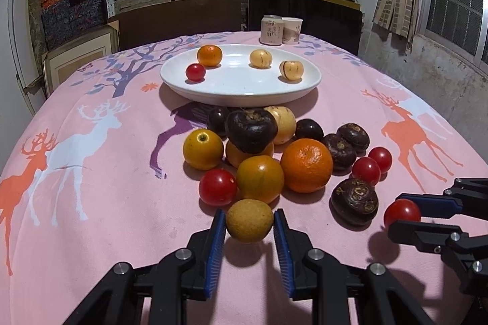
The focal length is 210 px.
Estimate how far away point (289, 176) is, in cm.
16.0
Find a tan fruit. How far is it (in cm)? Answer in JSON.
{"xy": [250, 218], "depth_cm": 11.2}
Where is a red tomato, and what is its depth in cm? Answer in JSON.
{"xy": [218, 183], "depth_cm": 14.8}
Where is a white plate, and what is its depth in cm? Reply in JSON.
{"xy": [234, 83], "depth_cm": 30.5}
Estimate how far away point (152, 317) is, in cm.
4.5
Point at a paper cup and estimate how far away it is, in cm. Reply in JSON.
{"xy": [291, 24], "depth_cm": 50.3}
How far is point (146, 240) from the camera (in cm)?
13.4
